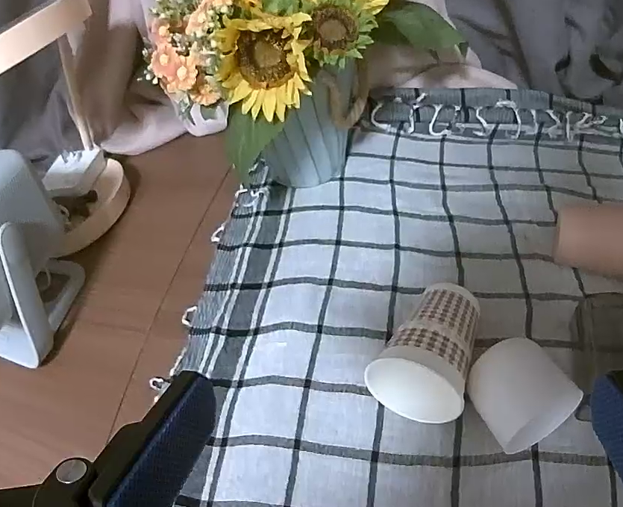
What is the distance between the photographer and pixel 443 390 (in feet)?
0.947

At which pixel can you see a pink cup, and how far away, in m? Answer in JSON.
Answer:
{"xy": [612, 240], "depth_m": 0.348}

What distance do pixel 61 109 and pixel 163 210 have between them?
346mm

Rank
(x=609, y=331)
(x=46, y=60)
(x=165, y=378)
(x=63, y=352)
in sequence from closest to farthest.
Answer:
(x=609, y=331) → (x=165, y=378) → (x=63, y=352) → (x=46, y=60)

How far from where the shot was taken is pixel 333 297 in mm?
425

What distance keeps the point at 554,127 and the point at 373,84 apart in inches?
10.10

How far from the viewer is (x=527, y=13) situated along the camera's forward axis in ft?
1.485

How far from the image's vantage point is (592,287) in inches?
14.87

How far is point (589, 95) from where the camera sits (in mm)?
523

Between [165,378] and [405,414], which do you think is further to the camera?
[165,378]

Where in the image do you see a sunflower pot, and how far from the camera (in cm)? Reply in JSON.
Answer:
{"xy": [308, 141], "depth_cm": 49.6}

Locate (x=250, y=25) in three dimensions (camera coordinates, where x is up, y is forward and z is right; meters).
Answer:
(0.181, 0.336, -0.056)

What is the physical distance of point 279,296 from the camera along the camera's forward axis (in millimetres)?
435

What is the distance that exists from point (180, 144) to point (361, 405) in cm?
51.1

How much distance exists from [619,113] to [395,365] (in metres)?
0.502

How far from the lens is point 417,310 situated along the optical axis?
339 millimetres

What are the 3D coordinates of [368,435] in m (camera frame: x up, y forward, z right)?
(-0.138, 0.328, 0.039)

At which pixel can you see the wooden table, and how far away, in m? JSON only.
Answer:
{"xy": [110, 335], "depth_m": 0.446}

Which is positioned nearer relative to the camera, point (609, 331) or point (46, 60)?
point (609, 331)

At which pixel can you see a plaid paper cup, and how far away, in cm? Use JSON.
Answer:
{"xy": [431, 354], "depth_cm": 29.4}

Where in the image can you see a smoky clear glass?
(618, 346)

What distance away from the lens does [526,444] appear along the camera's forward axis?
285 millimetres

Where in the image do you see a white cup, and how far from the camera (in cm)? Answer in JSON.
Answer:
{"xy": [524, 393], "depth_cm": 26.4}
